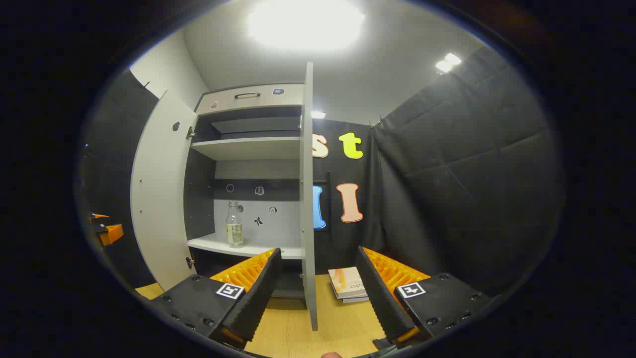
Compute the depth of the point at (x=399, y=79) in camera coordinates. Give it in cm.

Roughly 144.6 cm

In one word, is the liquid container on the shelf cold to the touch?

Unknown

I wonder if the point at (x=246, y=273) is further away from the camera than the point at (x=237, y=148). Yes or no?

No

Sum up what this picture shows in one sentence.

It is a fisheye view of a robot gripper in front of an open cabinet holding a bottle, with dark curtains and bright letter shapes nearby.

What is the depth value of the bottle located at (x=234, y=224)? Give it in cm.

Roughly 51.8 cm

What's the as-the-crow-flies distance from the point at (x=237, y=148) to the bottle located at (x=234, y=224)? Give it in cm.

Roughly 35.2 cm

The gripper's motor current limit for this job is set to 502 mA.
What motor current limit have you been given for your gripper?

502 mA

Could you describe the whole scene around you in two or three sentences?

A tall, light-coloured cabinet stands open, with mostly empty shelves and a clear bottle on one of them. Dark fabric hangs around the area, with colourful letter shapes on it to the right of the cabinet. My gripper's two black and orange fingers reach in from the bottom, above a wood-toned floor.

